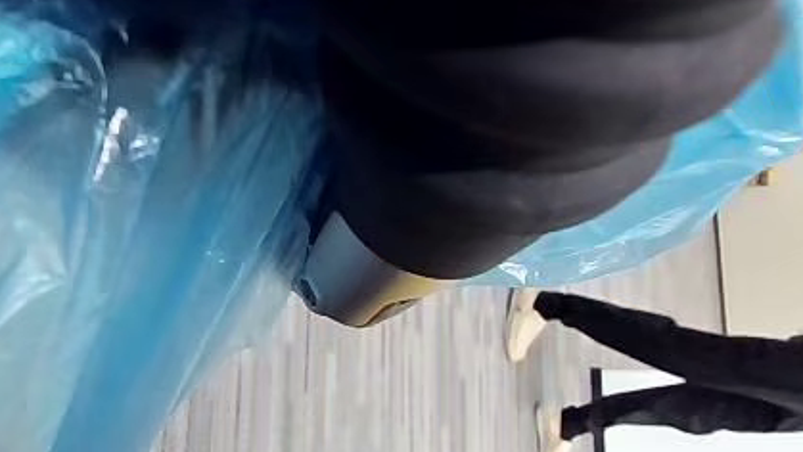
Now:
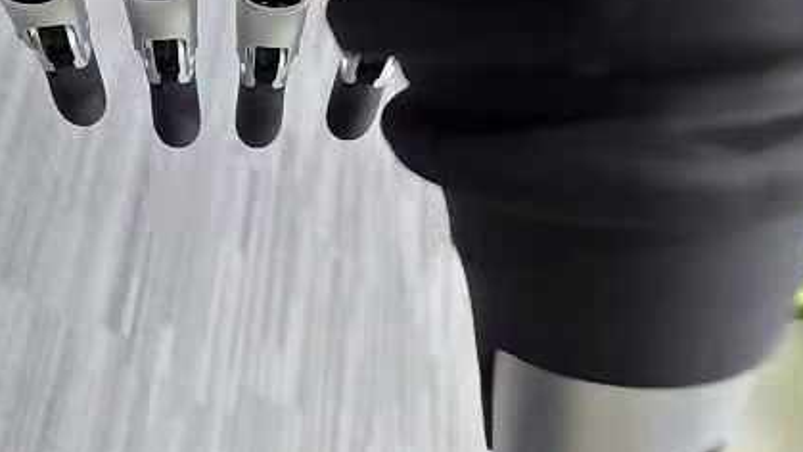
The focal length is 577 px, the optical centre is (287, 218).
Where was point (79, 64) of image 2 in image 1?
moved
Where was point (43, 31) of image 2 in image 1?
moved
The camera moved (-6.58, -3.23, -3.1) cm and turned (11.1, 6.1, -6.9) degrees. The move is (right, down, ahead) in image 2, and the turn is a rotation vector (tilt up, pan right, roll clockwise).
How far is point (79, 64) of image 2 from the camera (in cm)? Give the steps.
In image 1: it moved, so can't triangulate
Depth by eye ≈ 19.3 cm
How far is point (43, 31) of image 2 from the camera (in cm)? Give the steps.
In image 1: it moved, so can't triangulate
Depth by eye ≈ 17.8 cm
